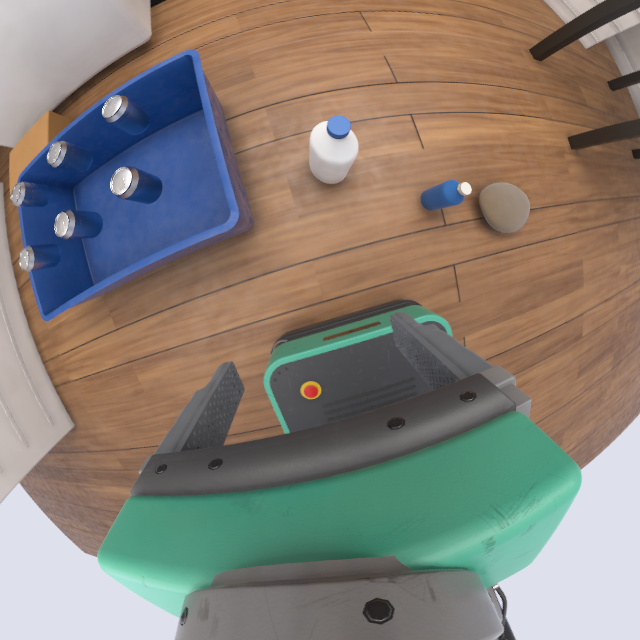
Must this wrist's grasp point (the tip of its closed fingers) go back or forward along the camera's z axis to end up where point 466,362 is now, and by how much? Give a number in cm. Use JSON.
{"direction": "back", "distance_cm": 8.9}

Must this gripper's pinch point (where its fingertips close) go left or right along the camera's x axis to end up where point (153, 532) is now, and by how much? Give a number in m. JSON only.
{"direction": "left", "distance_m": 0.035}

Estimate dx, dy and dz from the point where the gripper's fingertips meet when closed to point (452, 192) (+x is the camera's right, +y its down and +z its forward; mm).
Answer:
(336, -343, 399)

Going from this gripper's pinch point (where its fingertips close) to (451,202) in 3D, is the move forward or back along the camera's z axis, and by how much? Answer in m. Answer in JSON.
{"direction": "forward", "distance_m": 0.424}

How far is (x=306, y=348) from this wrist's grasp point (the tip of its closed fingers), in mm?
431

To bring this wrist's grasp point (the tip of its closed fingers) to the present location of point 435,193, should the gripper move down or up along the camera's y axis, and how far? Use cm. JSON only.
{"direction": "up", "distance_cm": 36.7}

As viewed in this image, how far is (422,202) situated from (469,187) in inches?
8.25

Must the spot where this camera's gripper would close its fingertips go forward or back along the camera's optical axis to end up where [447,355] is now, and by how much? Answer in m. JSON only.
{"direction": "back", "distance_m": 0.078}

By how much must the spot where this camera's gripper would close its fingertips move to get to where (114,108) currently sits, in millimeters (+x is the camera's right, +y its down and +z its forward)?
(-387, -425, 120)

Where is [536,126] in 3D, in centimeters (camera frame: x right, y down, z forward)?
(88.3, -78.9, 66.9)

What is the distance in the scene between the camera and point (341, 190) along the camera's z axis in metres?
0.743

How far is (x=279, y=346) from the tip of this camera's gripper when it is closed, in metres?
0.516

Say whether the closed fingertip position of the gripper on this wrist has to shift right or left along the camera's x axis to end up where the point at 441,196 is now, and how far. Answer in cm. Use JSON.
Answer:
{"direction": "right", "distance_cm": 32.2}

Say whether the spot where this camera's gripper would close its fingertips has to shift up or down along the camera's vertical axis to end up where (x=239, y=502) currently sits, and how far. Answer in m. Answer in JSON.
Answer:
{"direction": "down", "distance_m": 0.017}

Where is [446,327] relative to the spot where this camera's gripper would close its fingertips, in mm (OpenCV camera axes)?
(301, -6, 415)

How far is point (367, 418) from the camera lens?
0.229 ft

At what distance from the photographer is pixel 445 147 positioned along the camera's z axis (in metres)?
0.709

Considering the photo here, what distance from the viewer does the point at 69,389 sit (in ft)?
2.885

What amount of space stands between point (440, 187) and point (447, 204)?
4.9 cm
